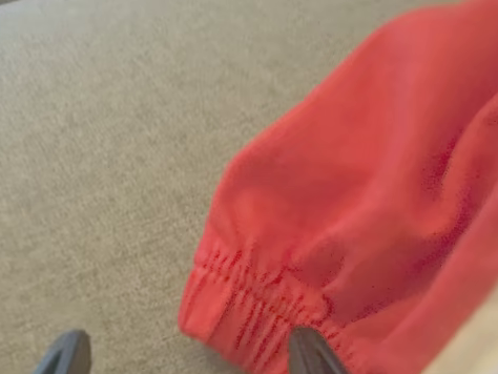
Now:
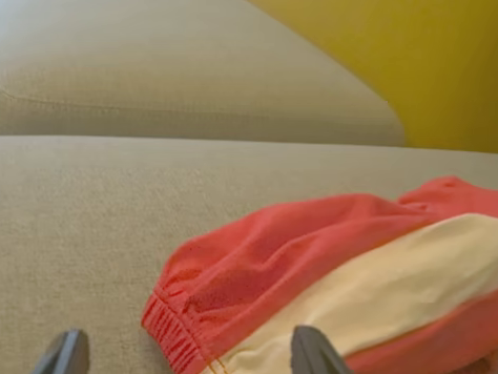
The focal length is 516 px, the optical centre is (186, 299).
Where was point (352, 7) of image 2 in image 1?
out of view
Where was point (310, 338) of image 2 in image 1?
on the gripper
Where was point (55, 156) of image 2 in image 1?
out of view
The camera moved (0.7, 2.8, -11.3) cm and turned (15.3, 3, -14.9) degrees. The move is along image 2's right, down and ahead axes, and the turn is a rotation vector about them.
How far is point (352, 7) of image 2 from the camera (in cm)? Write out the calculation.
In image 1: out of view, so can't triangulate
Estimated depth ≈ 85.9 cm
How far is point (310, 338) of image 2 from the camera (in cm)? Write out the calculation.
In image 1: it moves with the camera, so can't triangulate
Estimated depth ≈ 9.8 cm
